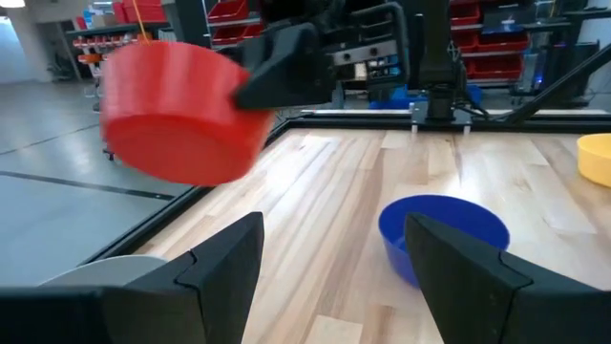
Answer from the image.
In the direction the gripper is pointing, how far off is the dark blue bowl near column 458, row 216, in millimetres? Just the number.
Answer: 205
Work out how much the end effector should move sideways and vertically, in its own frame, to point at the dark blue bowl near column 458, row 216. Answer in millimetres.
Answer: right 154, then down 102
